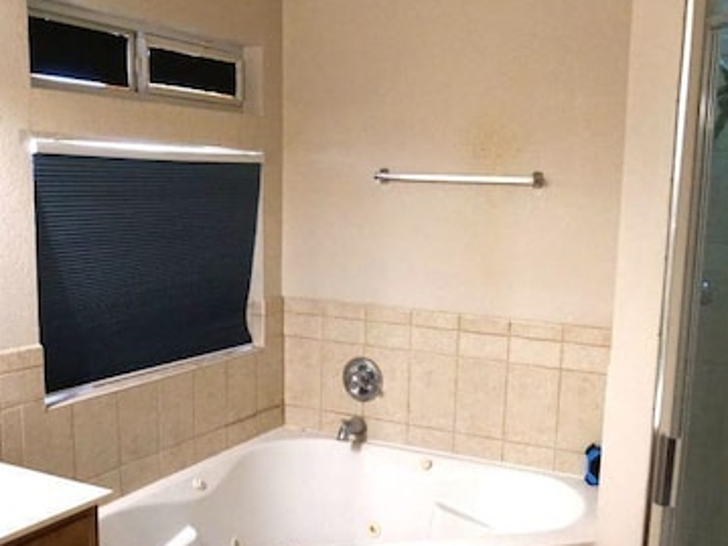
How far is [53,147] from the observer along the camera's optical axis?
245 centimetres

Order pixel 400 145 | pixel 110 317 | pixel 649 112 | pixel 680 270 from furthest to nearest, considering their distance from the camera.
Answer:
1. pixel 400 145
2. pixel 110 317
3. pixel 649 112
4. pixel 680 270

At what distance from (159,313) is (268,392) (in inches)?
28.1

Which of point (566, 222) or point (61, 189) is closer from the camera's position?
point (61, 189)

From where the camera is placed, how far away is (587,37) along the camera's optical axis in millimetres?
2930

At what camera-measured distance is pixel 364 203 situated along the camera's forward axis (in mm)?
3375

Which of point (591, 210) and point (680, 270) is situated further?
point (591, 210)

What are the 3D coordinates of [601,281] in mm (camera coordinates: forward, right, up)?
(2966, 871, -32)

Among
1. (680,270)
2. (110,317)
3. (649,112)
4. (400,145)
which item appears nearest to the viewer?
(680,270)

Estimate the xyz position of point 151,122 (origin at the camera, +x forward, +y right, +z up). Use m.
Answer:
(2.82, -0.74, 0.52)

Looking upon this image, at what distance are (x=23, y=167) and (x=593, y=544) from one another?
2.07 metres

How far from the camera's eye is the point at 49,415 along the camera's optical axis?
2.45 meters

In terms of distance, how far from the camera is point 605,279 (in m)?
2.96

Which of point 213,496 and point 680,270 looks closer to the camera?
point 680,270

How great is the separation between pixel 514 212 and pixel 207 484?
156cm

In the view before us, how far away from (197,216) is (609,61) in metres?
1.62

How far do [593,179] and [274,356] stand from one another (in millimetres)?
1524

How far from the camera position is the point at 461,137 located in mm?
3169

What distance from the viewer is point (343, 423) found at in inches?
134

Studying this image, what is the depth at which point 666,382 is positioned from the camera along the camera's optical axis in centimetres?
155

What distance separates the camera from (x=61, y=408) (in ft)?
8.16

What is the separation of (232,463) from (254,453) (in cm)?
13

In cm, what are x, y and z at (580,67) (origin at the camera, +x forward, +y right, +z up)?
(295, 78, 73)
